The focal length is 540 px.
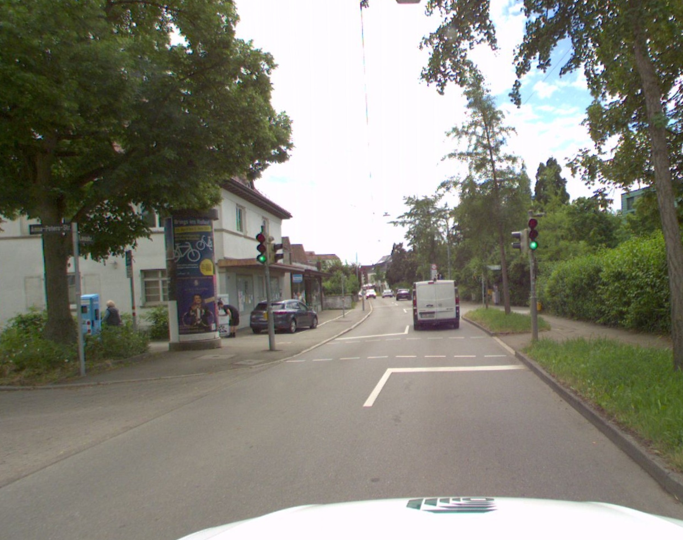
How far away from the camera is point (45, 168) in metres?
13.2

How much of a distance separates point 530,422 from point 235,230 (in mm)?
21458

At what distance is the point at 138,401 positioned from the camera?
30.0 feet

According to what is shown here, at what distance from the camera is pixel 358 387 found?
878cm

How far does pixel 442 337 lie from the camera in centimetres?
1712

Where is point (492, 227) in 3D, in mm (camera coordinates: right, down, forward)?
(5975, -1649, 20247)

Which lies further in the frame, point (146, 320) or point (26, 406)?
point (146, 320)

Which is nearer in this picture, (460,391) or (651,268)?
(460,391)

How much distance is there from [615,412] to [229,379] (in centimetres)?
758

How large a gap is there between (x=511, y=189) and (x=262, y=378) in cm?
1325

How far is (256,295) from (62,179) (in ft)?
43.5

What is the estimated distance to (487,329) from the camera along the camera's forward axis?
1809cm

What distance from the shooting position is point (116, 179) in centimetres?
1353

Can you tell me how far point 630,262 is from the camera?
587 inches

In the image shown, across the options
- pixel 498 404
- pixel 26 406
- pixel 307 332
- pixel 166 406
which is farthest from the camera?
pixel 307 332

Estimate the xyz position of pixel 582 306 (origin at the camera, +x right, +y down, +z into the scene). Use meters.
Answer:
(9.63, 1.40, 19.93)

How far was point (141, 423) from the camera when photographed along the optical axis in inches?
291

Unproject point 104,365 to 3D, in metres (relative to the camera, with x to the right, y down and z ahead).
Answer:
(-4.90, 2.07, 12.71)

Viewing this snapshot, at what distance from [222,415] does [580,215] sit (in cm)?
4152

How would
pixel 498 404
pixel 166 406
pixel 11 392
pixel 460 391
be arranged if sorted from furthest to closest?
1. pixel 11 392
2. pixel 166 406
3. pixel 460 391
4. pixel 498 404

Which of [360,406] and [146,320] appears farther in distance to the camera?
[146,320]

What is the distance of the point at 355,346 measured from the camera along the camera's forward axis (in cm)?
1594

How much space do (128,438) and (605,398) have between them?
5.61 meters
